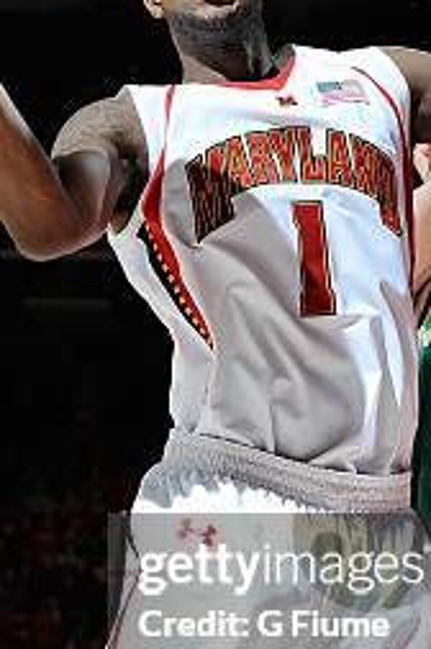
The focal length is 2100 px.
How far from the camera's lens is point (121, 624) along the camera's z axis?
346 centimetres

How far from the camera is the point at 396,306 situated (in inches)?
140

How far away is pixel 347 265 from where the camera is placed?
350 cm

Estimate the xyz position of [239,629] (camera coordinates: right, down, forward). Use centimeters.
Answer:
(4, 49, 337)

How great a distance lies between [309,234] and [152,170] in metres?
0.29

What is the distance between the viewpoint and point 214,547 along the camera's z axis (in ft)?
11.4

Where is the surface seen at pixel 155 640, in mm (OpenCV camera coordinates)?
(-97, 507, 3381)

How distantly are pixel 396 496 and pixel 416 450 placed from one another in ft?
2.49

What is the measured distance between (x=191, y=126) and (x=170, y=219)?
0.17 metres

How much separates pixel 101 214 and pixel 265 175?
297mm

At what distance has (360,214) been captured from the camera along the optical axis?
3551 mm

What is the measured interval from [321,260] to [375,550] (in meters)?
0.49

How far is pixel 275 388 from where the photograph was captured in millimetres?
3484

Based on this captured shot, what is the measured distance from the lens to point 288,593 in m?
3.39

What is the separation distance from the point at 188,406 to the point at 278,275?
0.29m

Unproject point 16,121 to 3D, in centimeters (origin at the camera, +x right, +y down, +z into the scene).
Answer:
(-31, -32, 328)

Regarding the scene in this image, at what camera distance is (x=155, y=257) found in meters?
3.58

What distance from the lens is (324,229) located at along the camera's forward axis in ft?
11.5
